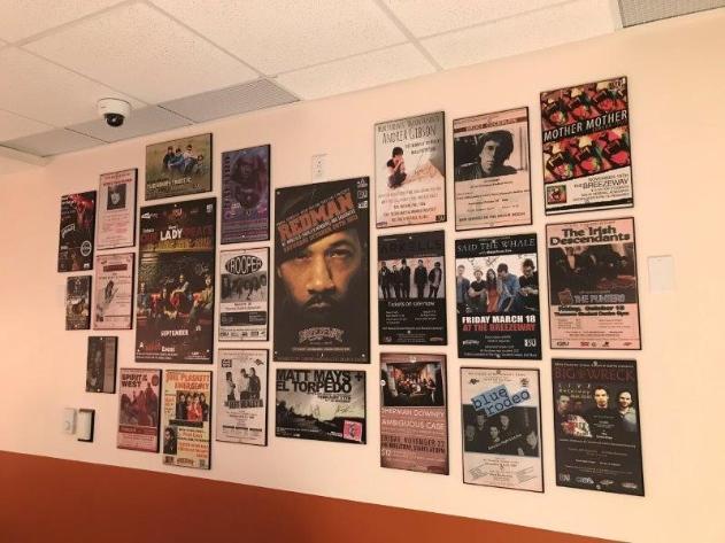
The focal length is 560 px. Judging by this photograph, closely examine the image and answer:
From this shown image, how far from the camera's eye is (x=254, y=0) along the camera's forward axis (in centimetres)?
192

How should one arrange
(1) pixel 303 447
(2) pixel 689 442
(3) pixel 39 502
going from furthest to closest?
1. (3) pixel 39 502
2. (1) pixel 303 447
3. (2) pixel 689 442

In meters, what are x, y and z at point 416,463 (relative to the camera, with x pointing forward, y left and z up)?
(2.36, -0.23, -0.81)

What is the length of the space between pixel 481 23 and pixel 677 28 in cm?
72

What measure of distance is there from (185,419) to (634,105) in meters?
2.54

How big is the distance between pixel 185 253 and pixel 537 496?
6.86 ft

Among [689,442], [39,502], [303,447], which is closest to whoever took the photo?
[689,442]

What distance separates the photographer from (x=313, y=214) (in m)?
2.72

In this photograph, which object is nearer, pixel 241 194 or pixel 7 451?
pixel 241 194

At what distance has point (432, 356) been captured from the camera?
2.39 m

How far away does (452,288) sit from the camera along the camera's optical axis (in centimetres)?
238

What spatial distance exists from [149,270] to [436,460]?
1.89 m

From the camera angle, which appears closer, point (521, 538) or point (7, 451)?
point (521, 538)

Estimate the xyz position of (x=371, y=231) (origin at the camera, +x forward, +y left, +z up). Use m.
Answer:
(2.58, -0.04, 0.18)

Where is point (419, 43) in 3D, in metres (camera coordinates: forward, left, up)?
(2.22, -0.23, 0.90)

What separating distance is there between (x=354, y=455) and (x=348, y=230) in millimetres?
1019

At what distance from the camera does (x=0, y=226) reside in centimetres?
382

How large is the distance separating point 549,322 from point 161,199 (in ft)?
7.20

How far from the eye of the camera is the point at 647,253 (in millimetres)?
2055

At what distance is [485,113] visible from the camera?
7.84 feet

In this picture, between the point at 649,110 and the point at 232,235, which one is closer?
the point at 649,110

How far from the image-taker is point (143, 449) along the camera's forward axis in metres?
3.06

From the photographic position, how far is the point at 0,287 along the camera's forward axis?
3756 millimetres
